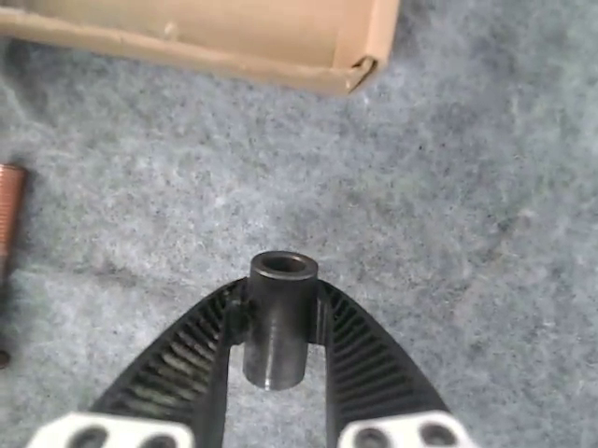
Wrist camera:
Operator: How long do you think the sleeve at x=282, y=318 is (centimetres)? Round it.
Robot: The length of the sleeve at x=282, y=318 is about 4 centimetres.
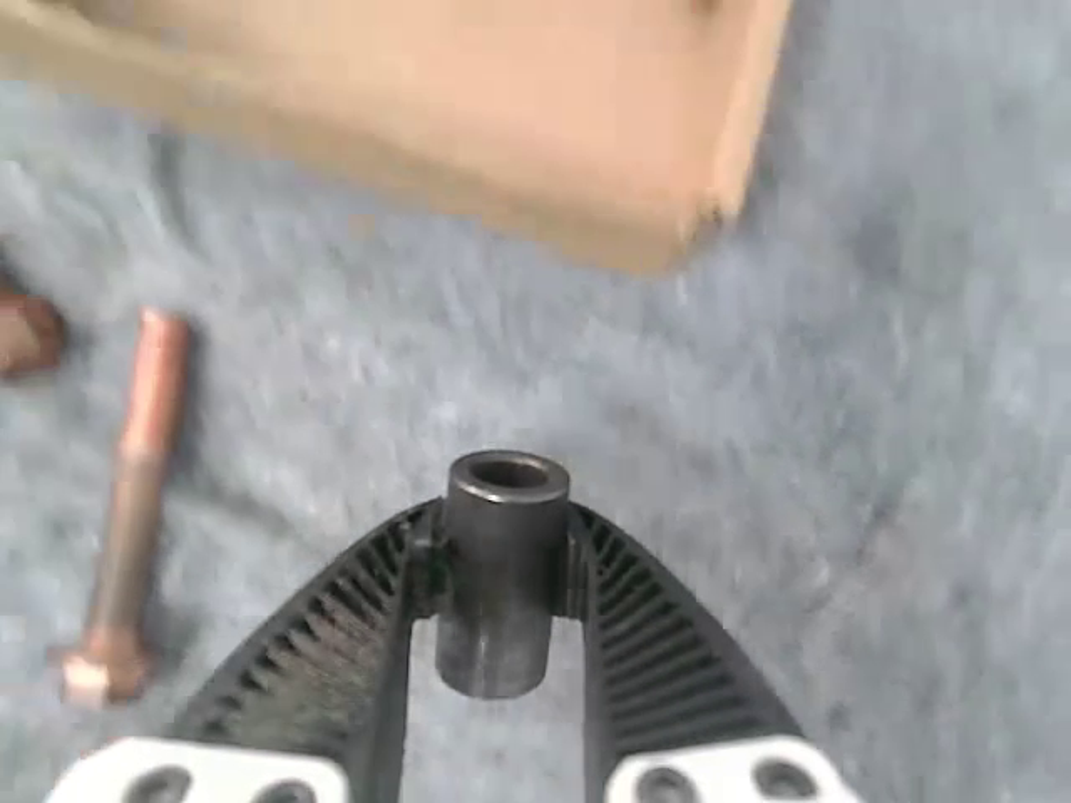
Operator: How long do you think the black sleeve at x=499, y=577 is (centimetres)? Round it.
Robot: The length of the black sleeve at x=499, y=577 is about 4 centimetres.
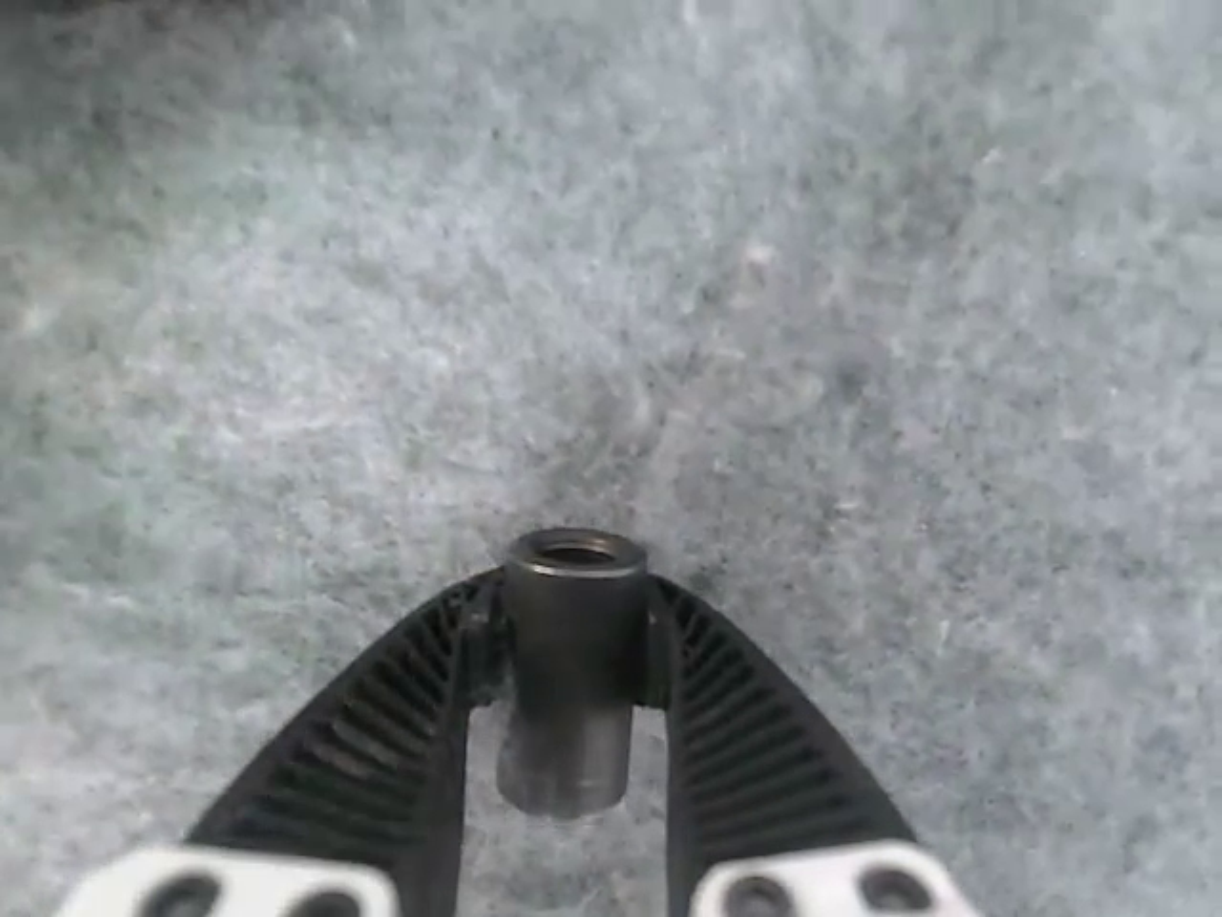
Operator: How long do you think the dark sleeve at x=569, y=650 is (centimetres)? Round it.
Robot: The length of the dark sleeve at x=569, y=650 is about 4 centimetres.
